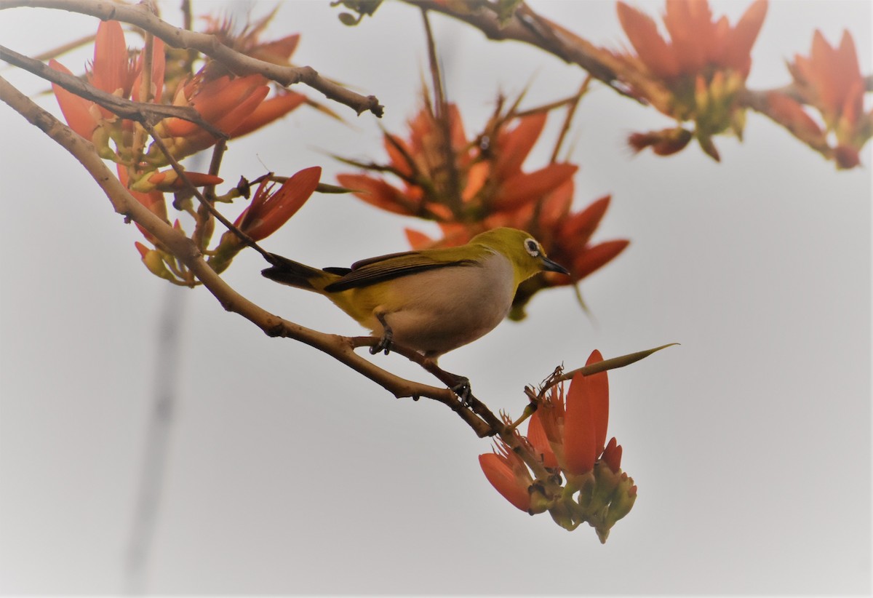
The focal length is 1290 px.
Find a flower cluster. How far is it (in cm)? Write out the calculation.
Position in the image: (486, 189)
Edge pixels: (345, 161), (623, 247)
Size in the image = √((623 − 345)² + (247 − 161)²) = 291 px
Real size ≈ 9.5 cm
Distance from the camera = focal length × real size / size in the image = 1290 × 9.5 / 291 = 42.1 cm
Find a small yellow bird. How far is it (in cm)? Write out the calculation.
Position in the image: (428, 288)
Edge pixels: (263, 275), (567, 272)
Size in the image = √((567 − 263)² + (275 − 272)²) = 304 px
Real size ≈ 10.7 cm
Distance from the camera = focal length × real size / size in the image = 1290 × 10.7 / 304 = 45.4 cm
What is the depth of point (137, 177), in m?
0.350
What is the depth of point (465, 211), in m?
0.415
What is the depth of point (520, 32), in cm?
40.7
